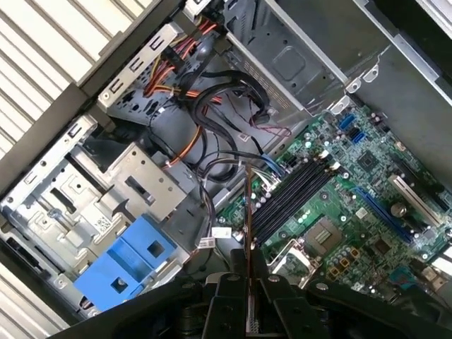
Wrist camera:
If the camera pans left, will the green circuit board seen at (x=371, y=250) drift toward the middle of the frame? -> No
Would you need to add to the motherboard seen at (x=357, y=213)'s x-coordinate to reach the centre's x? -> No
